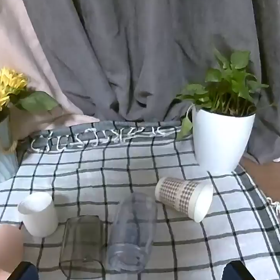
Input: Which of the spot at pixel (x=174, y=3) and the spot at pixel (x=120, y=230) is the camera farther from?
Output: The spot at pixel (x=174, y=3).
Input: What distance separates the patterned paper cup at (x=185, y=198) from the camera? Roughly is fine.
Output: 397 mm.
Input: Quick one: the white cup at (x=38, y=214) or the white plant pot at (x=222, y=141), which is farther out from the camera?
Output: The white plant pot.
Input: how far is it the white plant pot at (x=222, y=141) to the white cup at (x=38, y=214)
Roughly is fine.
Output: 382 mm.
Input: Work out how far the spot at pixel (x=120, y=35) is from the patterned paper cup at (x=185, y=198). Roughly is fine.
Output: 404 mm.
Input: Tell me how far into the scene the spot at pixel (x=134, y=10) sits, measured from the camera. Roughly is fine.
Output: 526 mm.
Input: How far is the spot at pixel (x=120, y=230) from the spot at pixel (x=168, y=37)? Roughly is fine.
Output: 426 mm.
